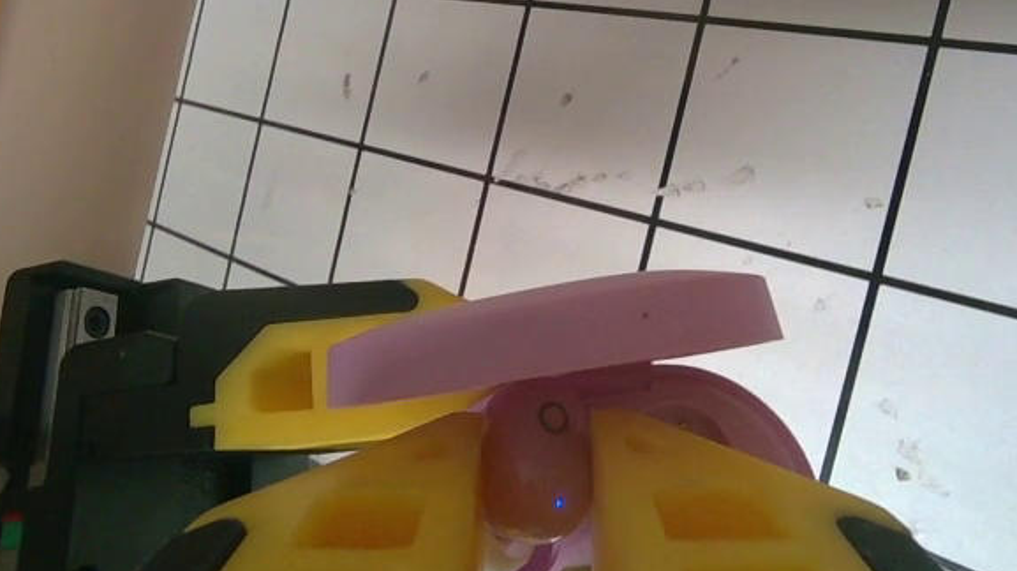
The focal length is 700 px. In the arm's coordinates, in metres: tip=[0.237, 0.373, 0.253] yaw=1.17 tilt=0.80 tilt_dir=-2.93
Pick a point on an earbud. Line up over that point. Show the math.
Earbud: at (524, 439)
Where the gripper would land: (538, 447)
Gap right in the picture ~ 0.003 m
Gap up in the picture ~ 0.002 m
Picture right, in the arm's axes = (cos(yaw), sin(yaw)) = (cos(1.17), sin(1.17)) = (0.390, 0.921)
Picture up, in the arm's axes = (-sin(yaw), cos(yaw)) = (-0.921, 0.390)
Move = gap right * picture right + gap up * picture up = 0.003 * (0.390, 0.921) + 0.002 * (-0.921, 0.390) = (-0.001, 0.004) m
Target = tip + move = (0.237, 0.373) + (-0.001, 0.004) = (0.236, 0.377) m
Distance to move = sqrt((-0.001)**2 + 0.004**2) = 0.004 m
Already lined up (within 0.02 m)? 0.004 < 0.02, so yes
